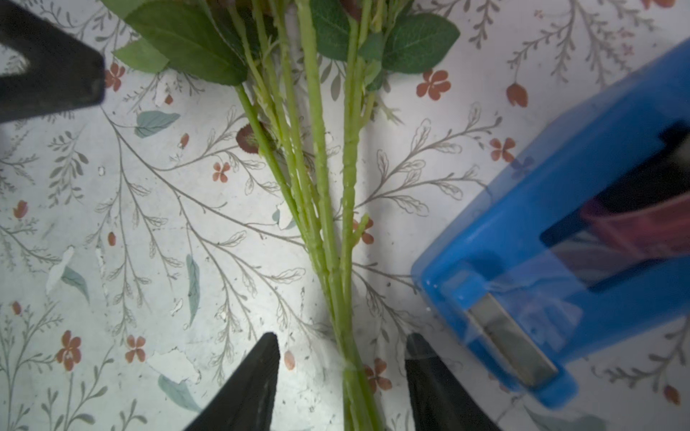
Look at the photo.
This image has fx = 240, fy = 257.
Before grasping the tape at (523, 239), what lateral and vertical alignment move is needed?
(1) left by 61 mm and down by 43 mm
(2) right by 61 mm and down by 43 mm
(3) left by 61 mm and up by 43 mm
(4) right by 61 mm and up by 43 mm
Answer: 4
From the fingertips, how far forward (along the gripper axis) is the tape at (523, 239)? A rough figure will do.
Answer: 7 mm.
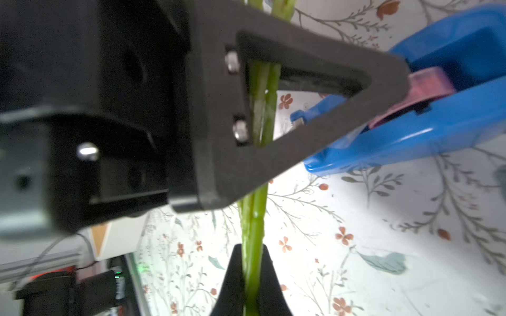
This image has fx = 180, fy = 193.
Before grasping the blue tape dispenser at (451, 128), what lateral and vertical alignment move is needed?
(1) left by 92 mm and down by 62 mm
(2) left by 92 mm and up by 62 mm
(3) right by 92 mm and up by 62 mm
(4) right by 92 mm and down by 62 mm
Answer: 3
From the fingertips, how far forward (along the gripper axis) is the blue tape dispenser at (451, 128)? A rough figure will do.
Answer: 16 mm.
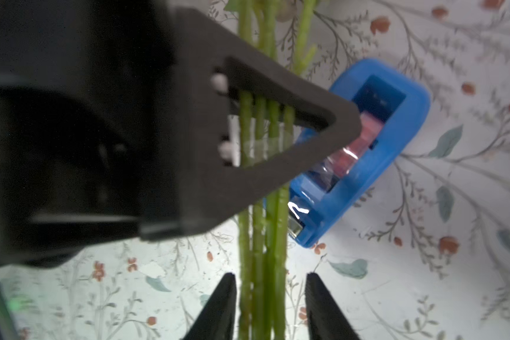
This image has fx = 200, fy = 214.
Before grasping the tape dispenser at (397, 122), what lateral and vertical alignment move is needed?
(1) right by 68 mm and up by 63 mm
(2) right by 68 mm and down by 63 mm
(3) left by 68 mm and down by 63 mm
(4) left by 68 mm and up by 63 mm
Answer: 1
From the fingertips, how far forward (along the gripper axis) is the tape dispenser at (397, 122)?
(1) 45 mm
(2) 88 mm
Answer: 1
